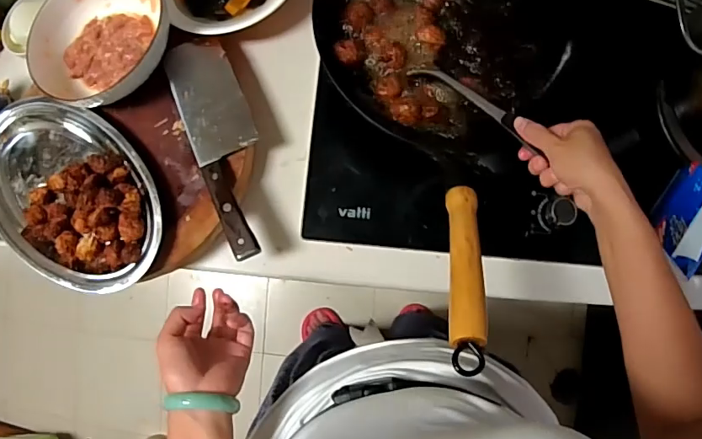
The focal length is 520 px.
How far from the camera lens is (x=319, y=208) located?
662 mm

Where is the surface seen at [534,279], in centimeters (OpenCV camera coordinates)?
(23.5, 7.5, 63.2)

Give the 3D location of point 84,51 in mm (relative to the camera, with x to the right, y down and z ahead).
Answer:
(-368, -237, 626)

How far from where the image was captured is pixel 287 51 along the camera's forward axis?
0.700 meters

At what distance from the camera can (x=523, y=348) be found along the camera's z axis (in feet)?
4.808

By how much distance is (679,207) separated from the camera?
61.2 centimetres

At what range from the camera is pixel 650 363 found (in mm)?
372

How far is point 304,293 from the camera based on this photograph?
1.460 m

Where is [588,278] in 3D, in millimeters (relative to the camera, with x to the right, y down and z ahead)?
(312, 75, 628)

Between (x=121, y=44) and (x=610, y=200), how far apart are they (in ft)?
2.008

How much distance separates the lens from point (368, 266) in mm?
693

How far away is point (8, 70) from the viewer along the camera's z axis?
725 mm

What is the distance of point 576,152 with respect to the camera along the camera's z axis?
427 millimetres
